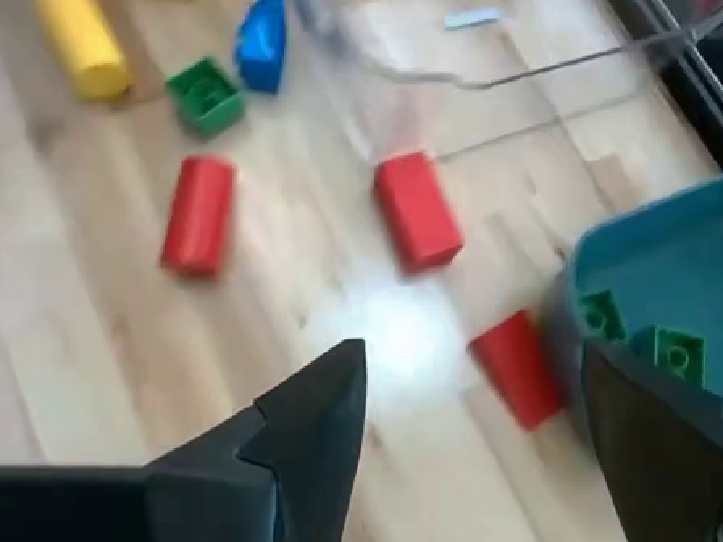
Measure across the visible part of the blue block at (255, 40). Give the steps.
Actual span ≈ 2.7 cm
Edge pixels: (238, 38), (286, 46)
Span in pixels = √((286 - 238)² + (46 - 38)²) = 49 px
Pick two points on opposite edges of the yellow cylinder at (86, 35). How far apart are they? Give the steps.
Actual span ≈ 3.1 cm
Edge pixels: (56, 50), (107, 25)
Span in pixels = √((107 - 56)² + (50 - 25)²) = 57 px
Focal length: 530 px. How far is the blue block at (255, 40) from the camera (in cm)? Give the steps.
Depth = focal length · actual span / span in pixels = 530 · 2.7 / 49 = 29.2 cm
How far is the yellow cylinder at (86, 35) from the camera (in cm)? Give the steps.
Depth = focal length · actual span / span in pixels = 530 · 3.1 / 57 = 28.8 cm
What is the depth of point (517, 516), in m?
0.28
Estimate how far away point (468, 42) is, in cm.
36.9
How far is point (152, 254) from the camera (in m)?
0.29
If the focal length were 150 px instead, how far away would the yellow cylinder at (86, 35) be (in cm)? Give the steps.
Depth = focal length · actual span / span in pixels = 150 · 3.1 / 57 = 8.2 cm
